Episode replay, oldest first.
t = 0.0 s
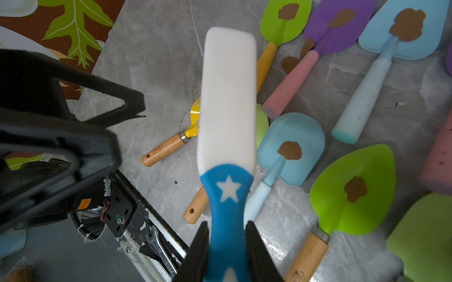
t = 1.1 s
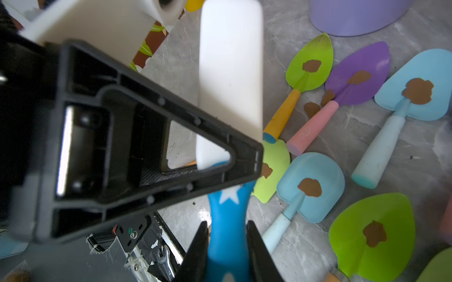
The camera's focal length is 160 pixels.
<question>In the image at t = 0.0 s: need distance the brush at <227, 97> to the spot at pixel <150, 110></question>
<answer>The actual distance between the brush at <227, 97> and the spot at pixel <150, 110> is close to 29.4 cm.</answer>
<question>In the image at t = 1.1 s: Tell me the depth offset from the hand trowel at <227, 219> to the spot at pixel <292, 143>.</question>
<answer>The extra depth of the spot at pixel <292, 143> over the hand trowel at <227, 219> is 15.7 cm.</answer>
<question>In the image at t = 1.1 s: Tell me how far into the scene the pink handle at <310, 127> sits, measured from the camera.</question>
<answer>Measured from the camera, the pink handle at <310, 127> is 23.4 cm away.</answer>
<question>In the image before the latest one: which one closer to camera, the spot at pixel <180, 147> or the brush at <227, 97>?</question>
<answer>Looking at the spot at pixel <180, 147> and the brush at <227, 97>, the camera sits closer to the brush at <227, 97>.</answer>
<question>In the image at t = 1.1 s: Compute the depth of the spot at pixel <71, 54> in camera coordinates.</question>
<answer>The depth of the spot at pixel <71, 54> is 5.0 cm.</answer>
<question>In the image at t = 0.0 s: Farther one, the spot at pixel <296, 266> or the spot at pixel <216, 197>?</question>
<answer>Checking the spot at pixel <296, 266> against the spot at pixel <216, 197>, the farther from the camera turns out to be the spot at pixel <296, 266>.</answer>
